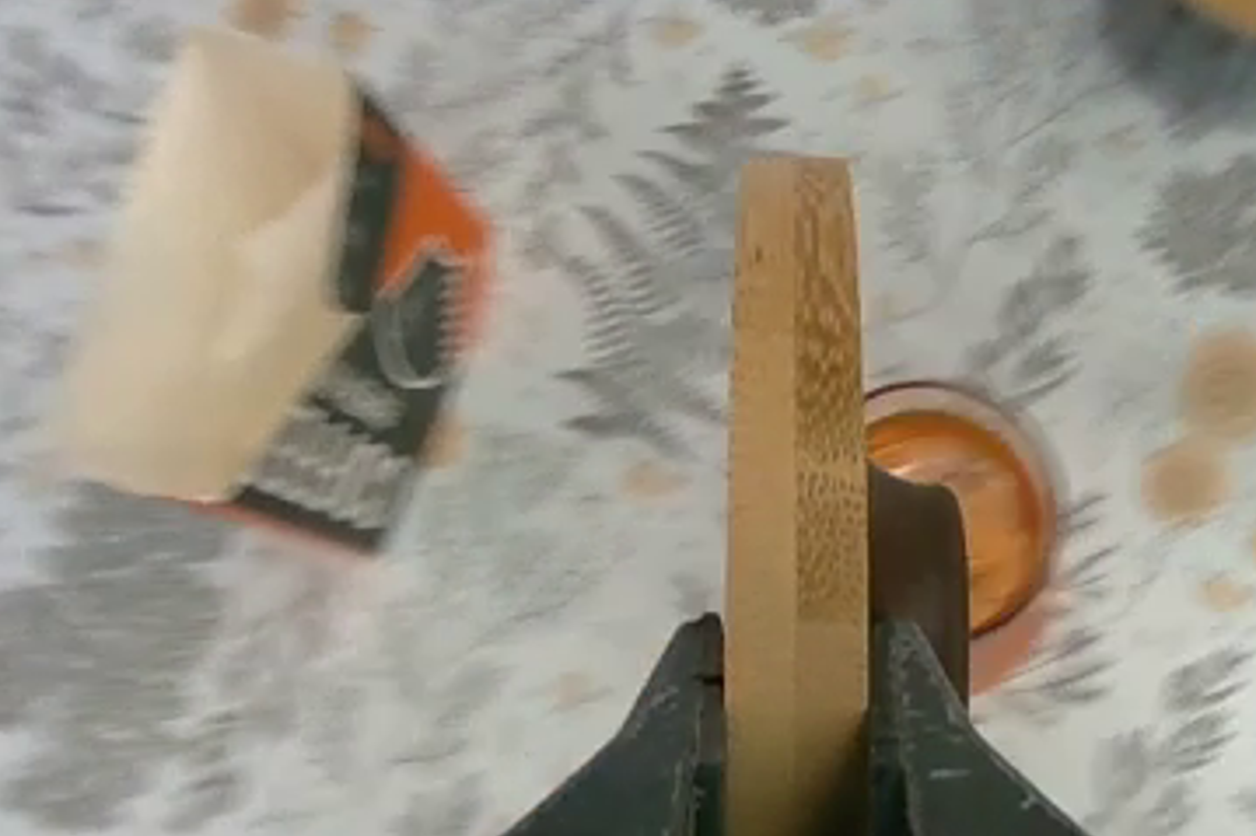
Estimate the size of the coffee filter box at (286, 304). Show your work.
True size: about 12.6 cm
Endpoints: (221, 507), (357, 87)
Apparent size = sqrt((357 - 221)^2 + (507 - 87)^2) = 441 px
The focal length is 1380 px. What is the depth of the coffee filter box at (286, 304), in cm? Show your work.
Distance from the camera = focal length * true size / apparent size = 1380 * 12.6 / 441 = 39.4 cm
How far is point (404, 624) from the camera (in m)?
0.496
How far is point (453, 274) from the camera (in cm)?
48.7
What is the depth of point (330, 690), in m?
0.493
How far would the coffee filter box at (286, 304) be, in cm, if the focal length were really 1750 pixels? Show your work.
Distance from the camera = focal length * true size / apparent size = 1750 * 12.6 / 441 = 50.0 cm
